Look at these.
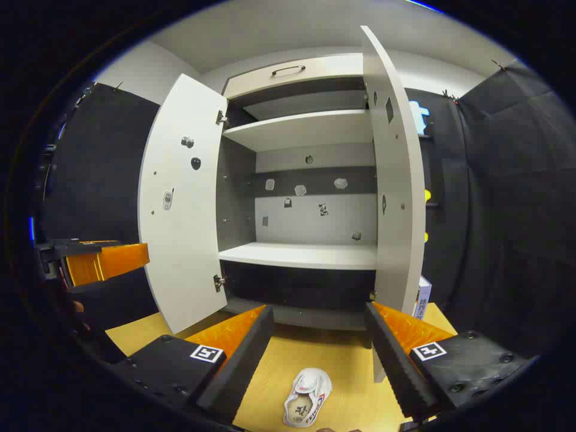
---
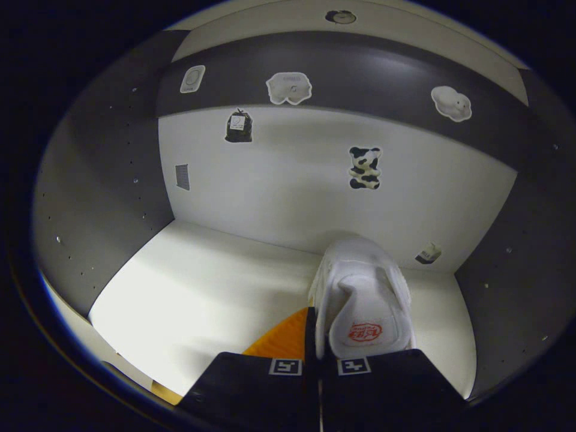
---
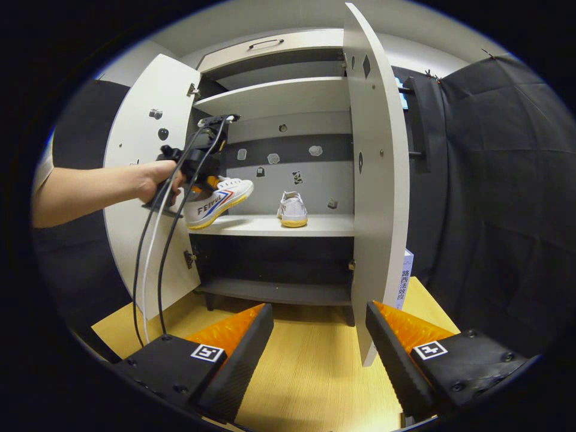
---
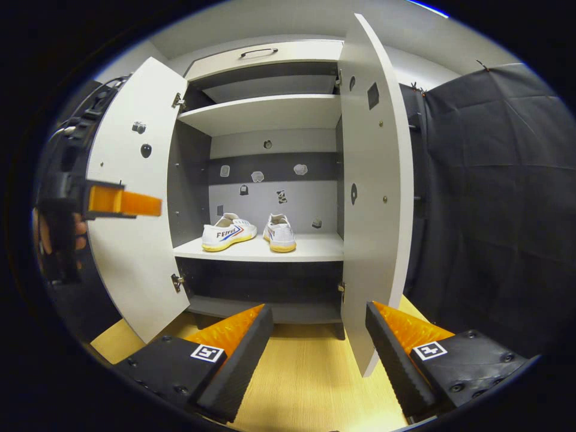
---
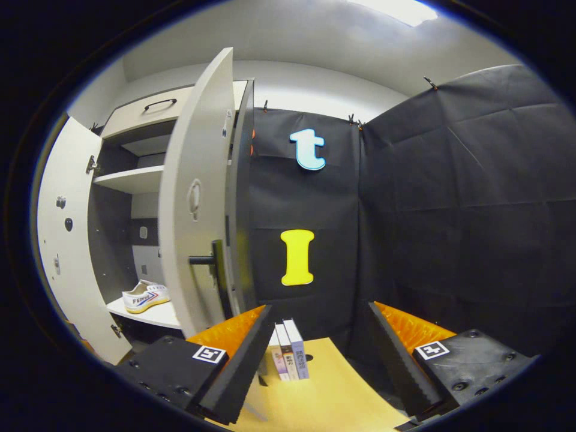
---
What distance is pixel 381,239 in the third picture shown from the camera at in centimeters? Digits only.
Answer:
18.3
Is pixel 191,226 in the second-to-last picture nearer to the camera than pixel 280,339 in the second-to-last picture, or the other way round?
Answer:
pixel 280,339 in the second-to-last picture
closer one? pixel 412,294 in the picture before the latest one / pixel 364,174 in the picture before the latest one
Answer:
pixel 364,174 in the picture before the latest one
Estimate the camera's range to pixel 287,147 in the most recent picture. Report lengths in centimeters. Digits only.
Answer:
97.2
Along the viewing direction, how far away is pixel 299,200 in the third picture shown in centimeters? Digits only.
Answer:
45.0
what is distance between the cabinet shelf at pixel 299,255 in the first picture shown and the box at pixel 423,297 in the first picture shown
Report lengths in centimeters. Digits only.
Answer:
39.7
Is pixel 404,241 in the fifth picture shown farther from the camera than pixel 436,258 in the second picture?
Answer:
Yes.
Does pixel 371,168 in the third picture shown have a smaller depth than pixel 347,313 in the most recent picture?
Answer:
Yes.
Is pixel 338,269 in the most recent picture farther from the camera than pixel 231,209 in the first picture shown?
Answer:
Yes.
